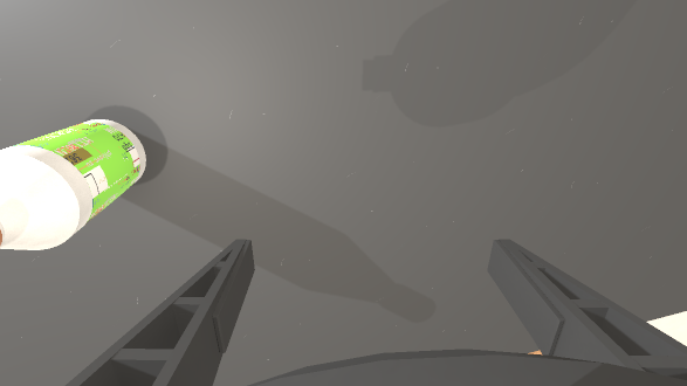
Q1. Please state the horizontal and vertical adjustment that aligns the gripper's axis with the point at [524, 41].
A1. Right: 0.172 meters / up: 0.059 meters

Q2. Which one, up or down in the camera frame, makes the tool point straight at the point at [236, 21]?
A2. Up

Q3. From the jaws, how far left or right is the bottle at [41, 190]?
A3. Left: 0.189 meters

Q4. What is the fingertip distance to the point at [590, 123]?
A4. 0.394 meters

